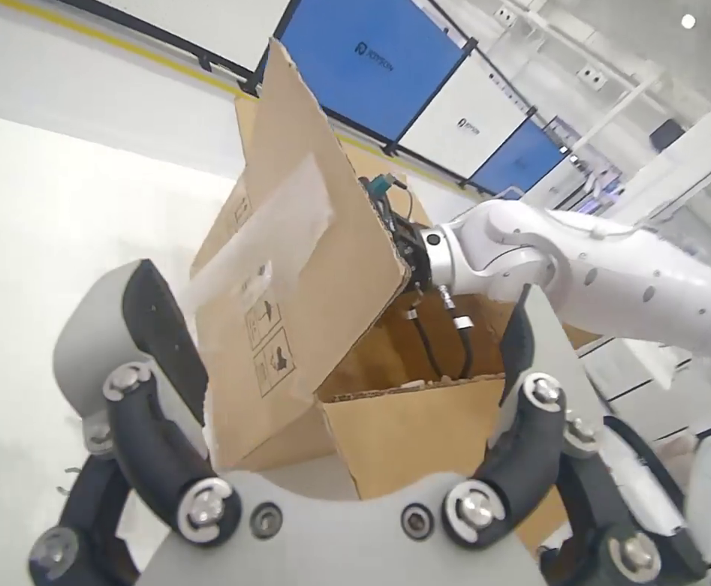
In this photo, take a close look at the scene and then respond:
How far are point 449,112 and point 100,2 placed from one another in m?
2.81

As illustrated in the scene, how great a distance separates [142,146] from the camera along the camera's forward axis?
1409mm

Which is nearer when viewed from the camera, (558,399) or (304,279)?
(558,399)

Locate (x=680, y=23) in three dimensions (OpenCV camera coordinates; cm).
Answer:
(413.1, -339.4, 403.1)

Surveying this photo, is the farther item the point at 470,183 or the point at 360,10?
the point at 470,183

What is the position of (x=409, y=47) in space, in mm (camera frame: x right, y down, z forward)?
(414, -1876, 2602)

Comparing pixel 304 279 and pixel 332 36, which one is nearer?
pixel 304 279

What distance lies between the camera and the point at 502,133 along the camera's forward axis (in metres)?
3.81

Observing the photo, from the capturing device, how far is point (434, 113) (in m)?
3.27

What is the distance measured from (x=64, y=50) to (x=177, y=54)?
73.0 cm

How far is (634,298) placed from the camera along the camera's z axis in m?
0.33

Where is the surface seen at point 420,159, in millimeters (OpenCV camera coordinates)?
(682, -1407, 3713)

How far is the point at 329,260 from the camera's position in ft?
0.64

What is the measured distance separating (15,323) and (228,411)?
0.19 m

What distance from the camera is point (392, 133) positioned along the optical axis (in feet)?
10.77

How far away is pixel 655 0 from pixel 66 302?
22.143 feet

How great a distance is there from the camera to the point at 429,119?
3.30 m

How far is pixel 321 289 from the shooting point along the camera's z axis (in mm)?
200

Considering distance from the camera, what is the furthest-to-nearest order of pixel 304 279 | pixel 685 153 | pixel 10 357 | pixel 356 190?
pixel 685 153 > pixel 10 357 > pixel 304 279 > pixel 356 190

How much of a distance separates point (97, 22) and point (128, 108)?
0.77 meters

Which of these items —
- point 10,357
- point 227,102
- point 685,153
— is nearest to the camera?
point 10,357

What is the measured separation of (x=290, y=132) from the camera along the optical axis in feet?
0.75

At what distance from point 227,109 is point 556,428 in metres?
2.41
